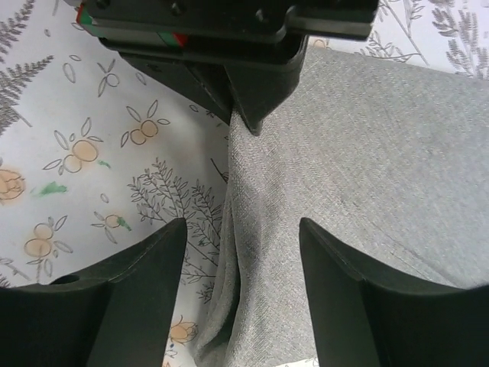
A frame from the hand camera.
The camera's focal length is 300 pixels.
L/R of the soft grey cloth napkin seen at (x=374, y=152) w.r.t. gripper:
right
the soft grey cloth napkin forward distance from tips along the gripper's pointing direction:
0.08 meters
